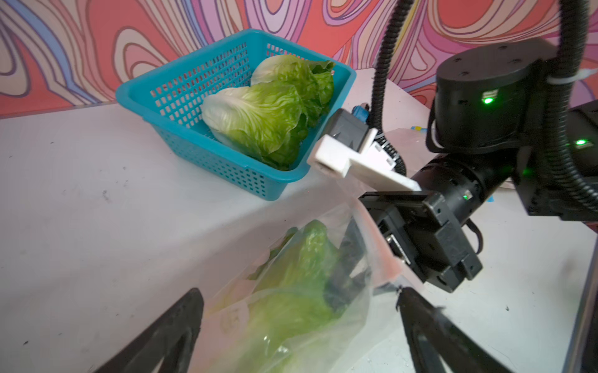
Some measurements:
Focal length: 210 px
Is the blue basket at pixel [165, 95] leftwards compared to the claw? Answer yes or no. Yes.
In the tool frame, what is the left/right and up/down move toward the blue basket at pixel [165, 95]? Move the gripper 204 mm left and 57 mm up.
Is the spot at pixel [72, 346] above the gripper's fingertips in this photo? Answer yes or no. No.
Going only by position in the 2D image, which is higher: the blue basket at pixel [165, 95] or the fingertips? In the 2D image, the blue basket at pixel [165, 95] appears higher than the fingertips.
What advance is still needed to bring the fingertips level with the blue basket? Roughly 277 mm ahead of the tips.
